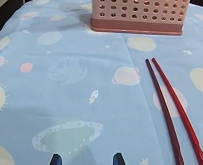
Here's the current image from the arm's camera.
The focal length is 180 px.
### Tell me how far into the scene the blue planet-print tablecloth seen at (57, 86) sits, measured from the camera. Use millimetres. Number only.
222

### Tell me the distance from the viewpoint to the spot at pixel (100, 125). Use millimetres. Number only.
185

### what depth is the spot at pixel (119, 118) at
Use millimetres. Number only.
192

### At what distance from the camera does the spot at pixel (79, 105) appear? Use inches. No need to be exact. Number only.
8

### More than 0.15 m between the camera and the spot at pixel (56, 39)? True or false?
true

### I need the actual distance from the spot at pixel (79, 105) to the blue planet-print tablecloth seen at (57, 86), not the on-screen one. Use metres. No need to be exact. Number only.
0.04

